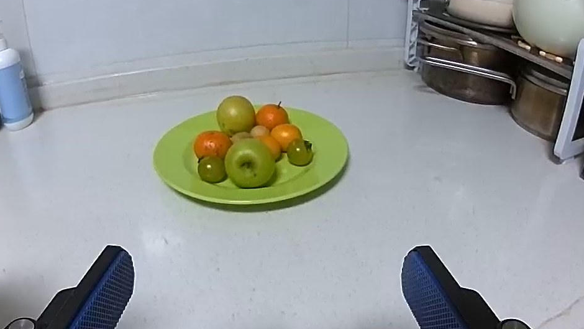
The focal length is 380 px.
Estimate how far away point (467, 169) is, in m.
0.411
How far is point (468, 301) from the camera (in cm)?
8.0
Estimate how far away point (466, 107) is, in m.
0.572
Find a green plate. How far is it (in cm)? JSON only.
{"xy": [174, 160], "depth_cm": 42.1}
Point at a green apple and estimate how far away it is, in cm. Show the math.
Pixel: (250, 165)
Edge pixels: (239, 142), (259, 187)
Span in the image = sqrt((259 - 239)^2 + (187 - 142)^2) = 49 px
True span: about 4.7 cm
Depth = focal length * true span / span in the image = 380 * 4.7 / 49 = 36.4 cm
